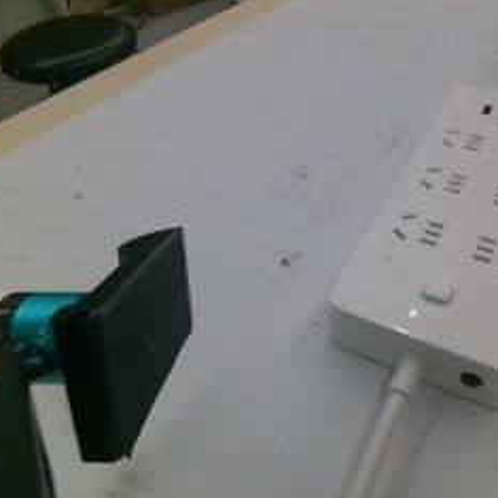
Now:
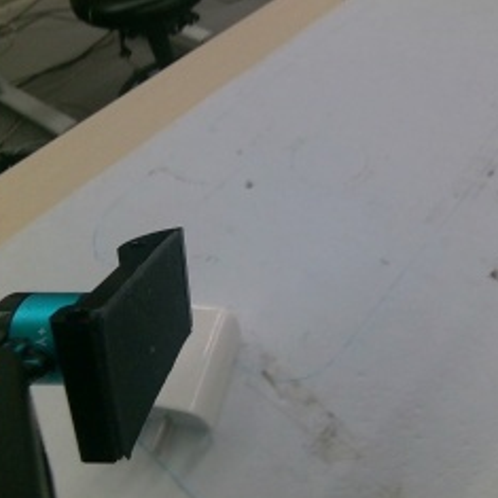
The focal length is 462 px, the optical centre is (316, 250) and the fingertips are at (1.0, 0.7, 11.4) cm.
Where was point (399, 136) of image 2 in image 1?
[230, 150]
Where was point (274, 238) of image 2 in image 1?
[88, 240]
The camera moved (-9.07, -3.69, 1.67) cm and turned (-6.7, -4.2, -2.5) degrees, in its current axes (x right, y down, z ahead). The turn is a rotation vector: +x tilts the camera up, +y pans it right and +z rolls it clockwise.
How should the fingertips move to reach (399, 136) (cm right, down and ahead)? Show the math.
Match in image 1: (230, 150)
Lens distortion: small
With the camera's turn undone = (230, 150) rotated by (6.7, 4.2, 2.5) degrees = (268, 90)
Parallax in x = 268 - 399 = -131 px
Pixels from centre = 268 - 316 = -48 px
Depth = (focal length * move right - pixels from centre * move ahead) / parallax = (462 * (-9.07) - (-48) * 1.67) / (-131) = (-4190.34 - (-80.16)) / (-131) = -4110.18 / (-131) = 31.4 cm
Right of the camera = (x - centre x) * depth / focal length = (399 - 316) * 31.4 / 462 = 5.6 cm
Down from the camera = (y - centre y) * depth / focal length = (136 - 250) * 31.4 / 462 = -7.7 cm
Offset = (right, down, depth) - fingertips = (5.6, -7.7, 31.4) - (1.0, 0.7, 11.4) = (4.6, -8.4, 20.0) cm
If I closed now, would that point be between the fingertips? no
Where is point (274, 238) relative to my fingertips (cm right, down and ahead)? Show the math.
Match in image 1: (88, 240)
Lens distortion: small
With the camera's turn undone = (88, 240) rotated by (6.7, 4.2, 2.5) degrees = (128, 178)
Parallax in x = 128 - 274 = -146 px
Pixels from centre = 128 - 316 = -188 px
Depth = (focal length * move right - pixels from centre * move ahead) / parallax = (462 * (-9.07) - (-188) * 1.67) / (-146) = (-4190.34 - (-313.96)) / (-146) = -3876.38 / (-146) = 26.6 cm
Right of the camera = (x - centre x) * depth / focal length = (274 - 316) * 26.6 / 462 = -2.4 cm
Down from the camera = (y - centre y) * depth / focal length = (238 - 250) * 26.6 / 462 = -0.7 cm
Offset = (right, down, depth) - fingertips = (-2.4, -0.7, 26.6) - (1.0, 0.7, 11.4) = (-3.4, -1.4, 15.2) cm
If I closed now, would that point be between the fingertips? no
